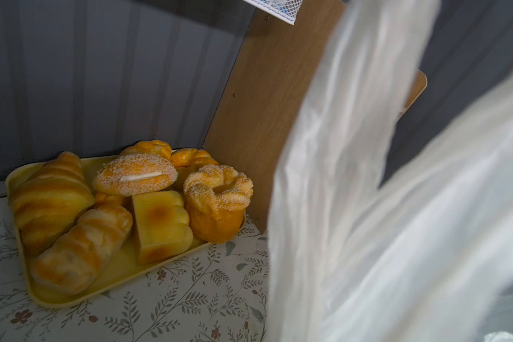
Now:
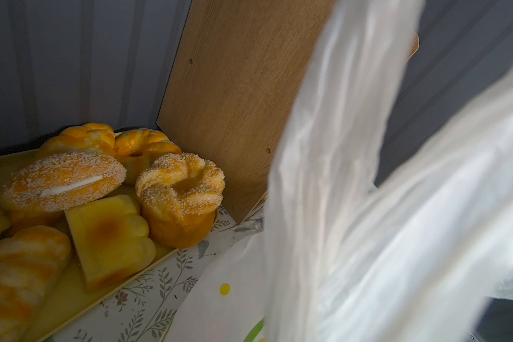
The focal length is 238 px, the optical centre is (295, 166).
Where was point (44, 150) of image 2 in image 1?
[124, 153]
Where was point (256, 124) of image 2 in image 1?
[282, 141]
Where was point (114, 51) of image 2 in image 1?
[181, 86]
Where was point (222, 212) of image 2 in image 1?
[249, 222]
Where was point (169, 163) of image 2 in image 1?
[210, 170]
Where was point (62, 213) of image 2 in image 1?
[130, 198]
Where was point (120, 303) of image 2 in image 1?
[160, 278]
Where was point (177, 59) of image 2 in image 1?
[224, 95]
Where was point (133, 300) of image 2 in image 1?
[170, 278]
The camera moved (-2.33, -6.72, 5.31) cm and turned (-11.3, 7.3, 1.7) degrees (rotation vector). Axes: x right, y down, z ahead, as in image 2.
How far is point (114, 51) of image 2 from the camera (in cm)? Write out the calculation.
Same point in image 1: (181, 86)
Lens distortion: small, but non-square pixels can throw off triangulation
Depth ~ 32.5 cm
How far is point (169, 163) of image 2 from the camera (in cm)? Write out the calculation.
Same point in image 1: (210, 170)
Lens distortion: small
With the camera's turn undone = (210, 170) rotated by (11.3, -7.3, -1.7) degrees = (172, 125)
Parallax in y = 125 - 163 = -38 px
Pixels from centre = 125 - 166 = -41 px
Depth = (focal length * move down - pixels from centre * move ahead) / parallax = (238 * (-6.72) - (-41) * 5.31) / (-38) = (-1599.36 - (-217.71)) / (-38) = -1381.65 / (-38) = 36.4 cm
